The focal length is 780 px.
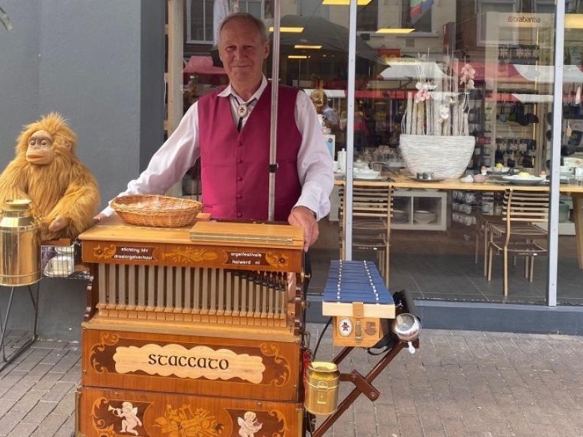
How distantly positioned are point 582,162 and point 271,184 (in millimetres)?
4000

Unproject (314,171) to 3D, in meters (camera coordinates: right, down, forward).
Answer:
(0.10, -0.21, 3.53)

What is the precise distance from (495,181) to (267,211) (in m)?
3.50

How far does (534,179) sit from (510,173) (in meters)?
0.20

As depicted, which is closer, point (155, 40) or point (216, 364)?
point (216, 364)

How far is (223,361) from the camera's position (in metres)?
2.74

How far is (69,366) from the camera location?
16.5 feet

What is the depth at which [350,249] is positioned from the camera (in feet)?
20.9

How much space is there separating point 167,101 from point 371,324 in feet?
12.4

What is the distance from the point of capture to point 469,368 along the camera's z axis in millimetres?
5172

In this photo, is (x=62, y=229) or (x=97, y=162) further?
(x=97, y=162)

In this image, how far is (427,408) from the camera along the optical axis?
448 cm

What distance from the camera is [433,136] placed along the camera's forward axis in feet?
21.6

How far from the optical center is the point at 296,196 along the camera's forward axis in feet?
11.8

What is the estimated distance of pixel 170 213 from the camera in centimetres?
285

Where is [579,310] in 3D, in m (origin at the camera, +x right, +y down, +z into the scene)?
(2.20, 0.70, 5.99)

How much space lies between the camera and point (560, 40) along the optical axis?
6.23m

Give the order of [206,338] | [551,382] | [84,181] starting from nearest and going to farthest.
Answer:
1. [206,338]
2. [84,181]
3. [551,382]

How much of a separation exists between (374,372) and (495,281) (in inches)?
144

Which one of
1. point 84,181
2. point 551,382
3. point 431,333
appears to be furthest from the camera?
point 431,333

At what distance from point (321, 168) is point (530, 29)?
12.3 feet

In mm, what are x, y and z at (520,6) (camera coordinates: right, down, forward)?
(1921, -1781, 6554)

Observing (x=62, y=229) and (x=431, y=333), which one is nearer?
(x=62, y=229)
